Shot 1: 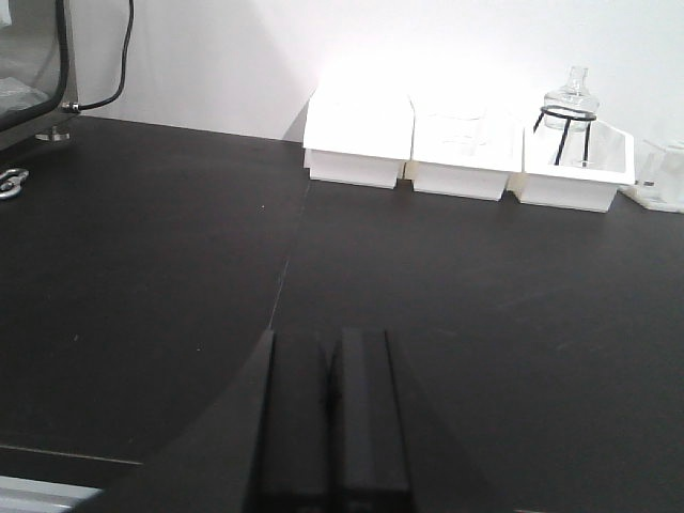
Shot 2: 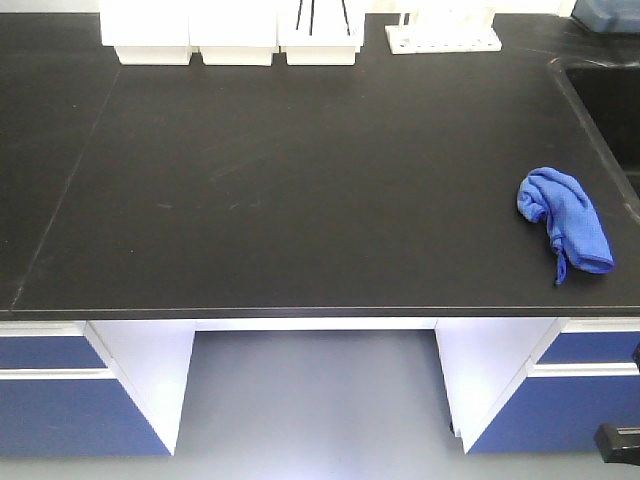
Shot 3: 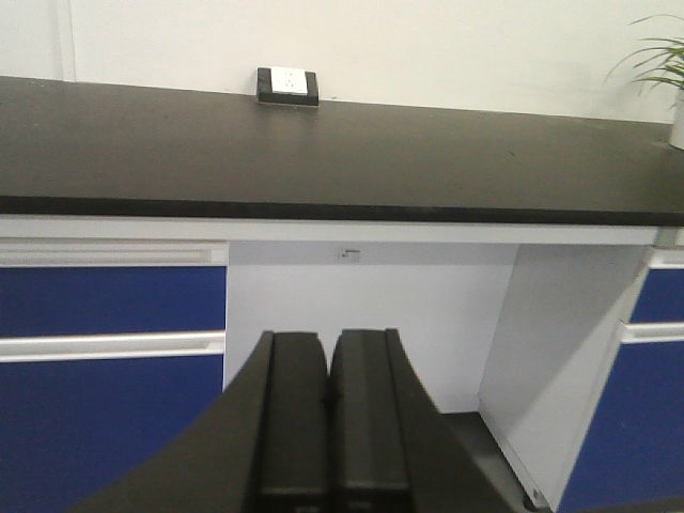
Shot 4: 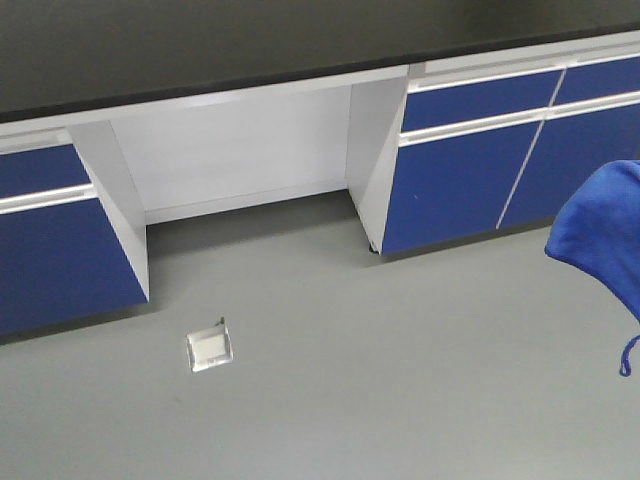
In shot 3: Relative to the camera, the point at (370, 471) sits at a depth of 0.075 m.
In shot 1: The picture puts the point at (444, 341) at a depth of 0.444 m.
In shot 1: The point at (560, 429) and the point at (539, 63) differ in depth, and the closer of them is the point at (560, 429).
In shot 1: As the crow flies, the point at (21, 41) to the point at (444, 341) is 0.750 m.
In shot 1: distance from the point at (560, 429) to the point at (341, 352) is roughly 0.325 m
